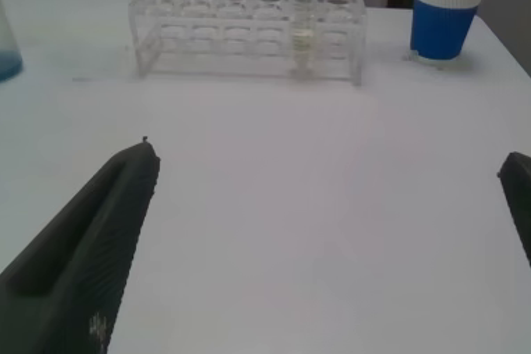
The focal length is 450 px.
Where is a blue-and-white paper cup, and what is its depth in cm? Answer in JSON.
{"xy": [444, 9], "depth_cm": 47.7}
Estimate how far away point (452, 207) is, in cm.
33.9
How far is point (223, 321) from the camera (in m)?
0.26
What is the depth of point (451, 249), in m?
0.31
